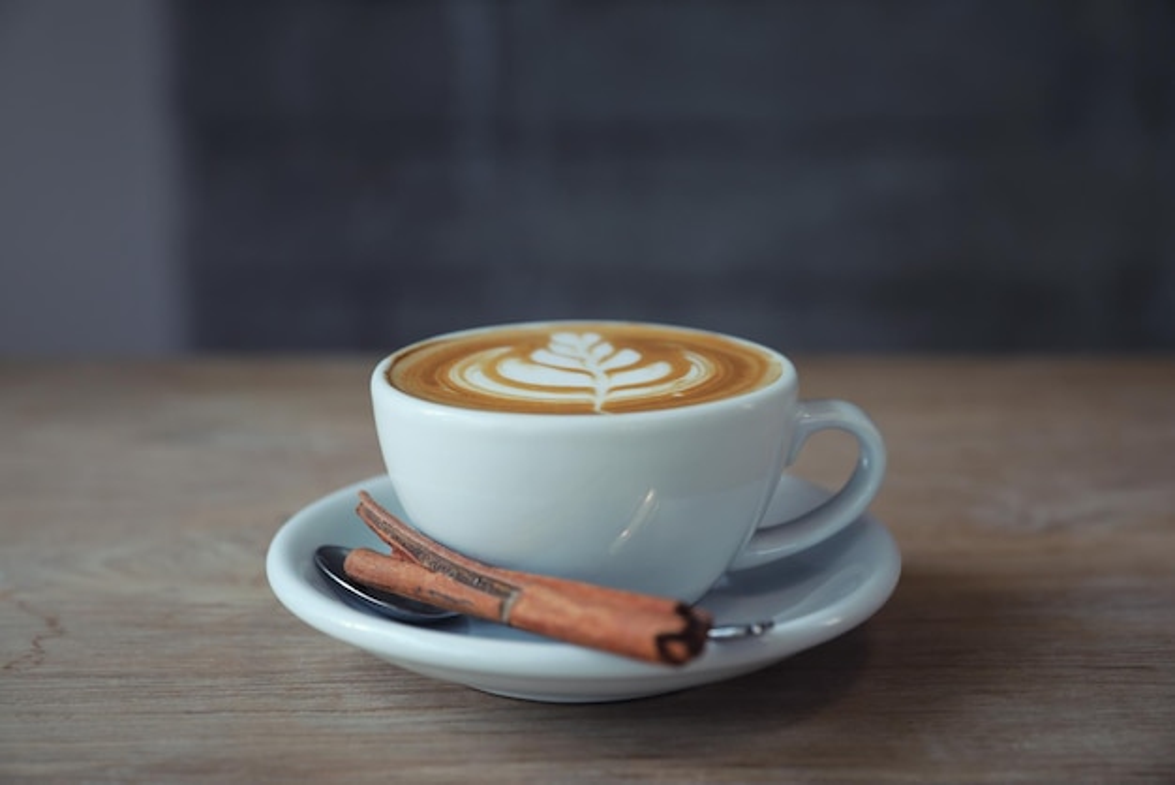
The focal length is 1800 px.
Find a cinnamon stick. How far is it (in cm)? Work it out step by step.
Position in the image: (528, 598)
Opposite edges: (351, 553), (704, 643)
Size in the image = √((704 - 351)² + (643 - 553)²) = 364 px
Physical size ≈ 8.5 cm
Depth = focal length · physical size / size in the image = 1800 · 8.5 / 364 = 42.0 cm
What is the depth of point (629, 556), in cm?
45.3
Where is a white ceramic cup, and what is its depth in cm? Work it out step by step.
Position in the image: (620, 479)
Opposite edges: (387, 468), (879, 483)
Size in the image = √((879 - 387)² + (483 - 468)²) = 492 px
Physical size ≈ 12.3 cm
Depth = focal length · physical size / size in the image = 1800 · 12.3 / 492 = 45.0 cm
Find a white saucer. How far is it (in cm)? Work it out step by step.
Position in the image: (571, 669)
Opposite edges: (289, 607), (892, 590)
Size in the image = √((892 - 289)² + (607 - 590)²) = 603 px
Physical size ≈ 14.5 cm
Depth = focal length · physical size / size in the image = 1800 · 14.5 / 603 = 43.3 cm
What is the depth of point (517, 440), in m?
0.437
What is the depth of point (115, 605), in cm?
51.6
